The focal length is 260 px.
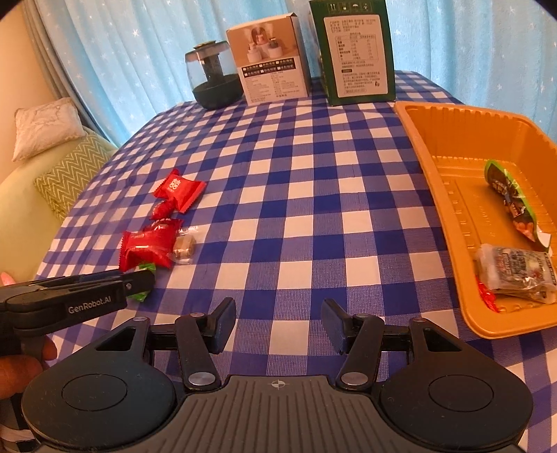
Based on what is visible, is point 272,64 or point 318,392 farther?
point 272,64

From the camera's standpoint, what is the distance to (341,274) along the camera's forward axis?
205mm

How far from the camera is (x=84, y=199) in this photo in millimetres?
427

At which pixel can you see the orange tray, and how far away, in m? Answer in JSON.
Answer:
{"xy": [435, 146], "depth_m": 0.262}

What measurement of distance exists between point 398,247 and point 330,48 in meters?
0.34

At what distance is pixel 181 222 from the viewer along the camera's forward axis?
295 millimetres

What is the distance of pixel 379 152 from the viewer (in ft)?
0.98

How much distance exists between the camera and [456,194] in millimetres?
225

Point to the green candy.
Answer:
(149, 266)

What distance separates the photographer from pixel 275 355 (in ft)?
0.57

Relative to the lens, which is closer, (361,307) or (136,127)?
(361,307)

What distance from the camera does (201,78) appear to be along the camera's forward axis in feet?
1.69

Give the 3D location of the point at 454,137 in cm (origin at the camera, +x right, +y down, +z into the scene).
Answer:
(21.7, -12.8, 24.7)

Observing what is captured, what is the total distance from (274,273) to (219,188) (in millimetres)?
155

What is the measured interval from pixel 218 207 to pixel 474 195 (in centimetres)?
29.2

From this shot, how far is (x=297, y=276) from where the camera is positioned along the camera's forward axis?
0.21 metres

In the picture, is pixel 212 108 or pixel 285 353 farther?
pixel 212 108

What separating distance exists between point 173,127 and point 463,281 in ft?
2.03

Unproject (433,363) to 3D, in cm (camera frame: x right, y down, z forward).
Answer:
(4.3, 3.4, 5.7)
